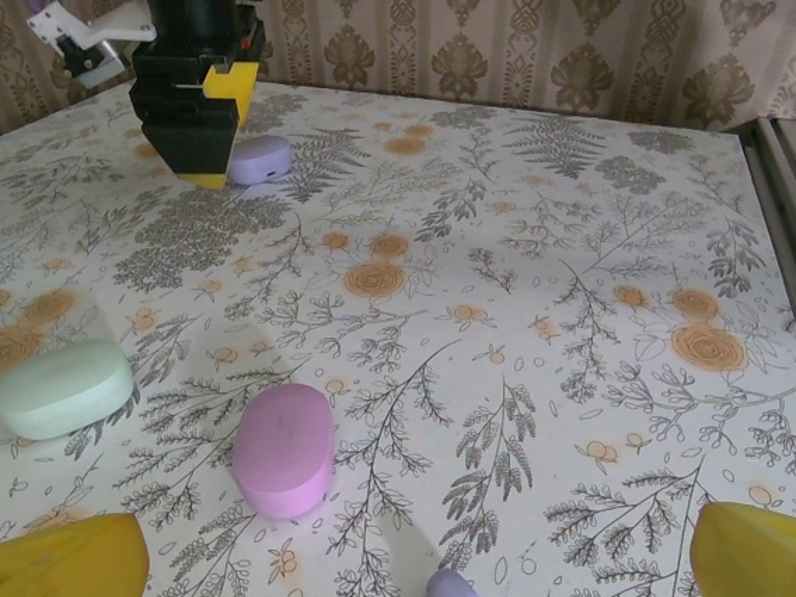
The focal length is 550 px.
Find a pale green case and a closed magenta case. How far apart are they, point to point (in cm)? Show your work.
Pale green case: at (60, 388), depth ≈ 25.0 cm
Closed magenta case: at (286, 449), depth ≈ 22.3 cm
Gap in the image plane ≈ 11.3 cm
Depth gap = 25.0 - 22.3 = 2.7 cm
Distance = √(gap in the image plane² + depth gap²) = √(11.3² + 2.7²) = 11.6 cm
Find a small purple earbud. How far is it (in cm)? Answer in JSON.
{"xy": [454, 596], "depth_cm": 19.1}
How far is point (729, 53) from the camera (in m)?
0.545
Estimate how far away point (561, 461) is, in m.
0.249
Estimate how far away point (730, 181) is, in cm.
46.2
